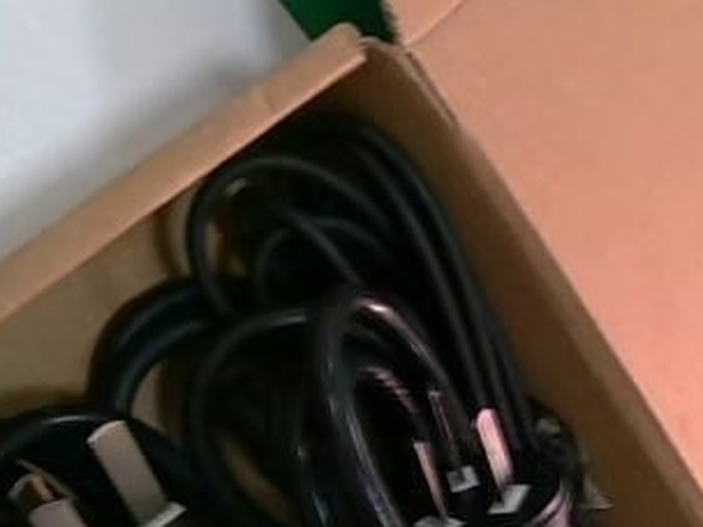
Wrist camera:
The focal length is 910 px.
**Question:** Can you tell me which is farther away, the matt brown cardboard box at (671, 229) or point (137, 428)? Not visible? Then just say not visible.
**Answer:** The matt brown cardboard box at (671, 229).

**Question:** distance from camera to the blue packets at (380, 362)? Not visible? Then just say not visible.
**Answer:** not visible

